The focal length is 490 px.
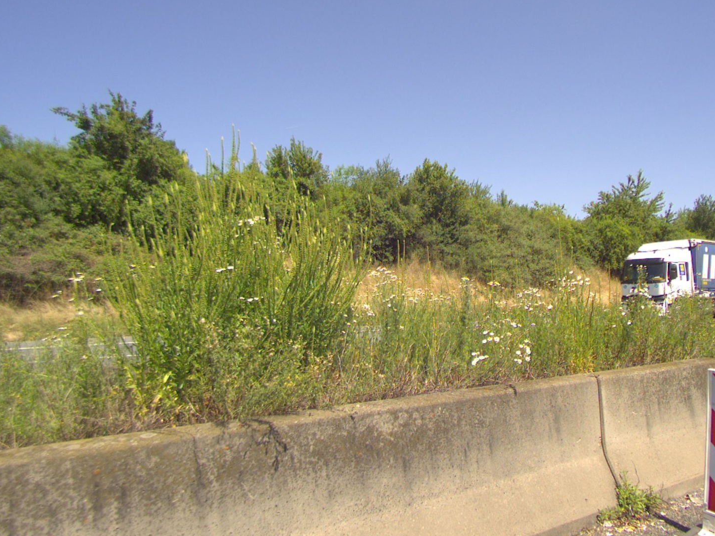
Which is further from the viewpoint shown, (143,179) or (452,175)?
(452,175)

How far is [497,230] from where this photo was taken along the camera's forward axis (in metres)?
36.1

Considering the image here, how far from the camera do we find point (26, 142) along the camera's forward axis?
25681 mm

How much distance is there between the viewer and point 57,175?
23.6 meters

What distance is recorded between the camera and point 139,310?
2.44m

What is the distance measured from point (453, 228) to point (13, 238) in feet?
81.2

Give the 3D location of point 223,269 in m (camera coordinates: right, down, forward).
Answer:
(-0.75, 0.01, 2.82)

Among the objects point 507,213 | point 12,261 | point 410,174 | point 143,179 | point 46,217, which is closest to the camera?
point 12,261

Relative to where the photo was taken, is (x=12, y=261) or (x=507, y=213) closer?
(x=12, y=261)

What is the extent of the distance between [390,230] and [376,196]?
93.9 inches

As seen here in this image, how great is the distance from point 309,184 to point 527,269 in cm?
1686

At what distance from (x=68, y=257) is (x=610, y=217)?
40.0 meters

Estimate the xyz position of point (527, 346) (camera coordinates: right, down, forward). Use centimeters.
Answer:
(126, 56, 354)

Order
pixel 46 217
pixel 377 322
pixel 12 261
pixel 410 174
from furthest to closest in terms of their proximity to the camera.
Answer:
1. pixel 410 174
2. pixel 46 217
3. pixel 12 261
4. pixel 377 322

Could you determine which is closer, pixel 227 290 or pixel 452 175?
pixel 227 290

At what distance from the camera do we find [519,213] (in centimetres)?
3898

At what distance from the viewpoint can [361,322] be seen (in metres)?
3.49

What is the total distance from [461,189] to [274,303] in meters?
33.8

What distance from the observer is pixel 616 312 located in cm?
450

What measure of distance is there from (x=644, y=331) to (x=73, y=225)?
1001 inches

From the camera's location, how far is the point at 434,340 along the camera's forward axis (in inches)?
139

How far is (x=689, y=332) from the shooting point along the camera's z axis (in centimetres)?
452

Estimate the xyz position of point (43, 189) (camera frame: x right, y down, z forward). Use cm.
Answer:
(-1508, -366, 2465)
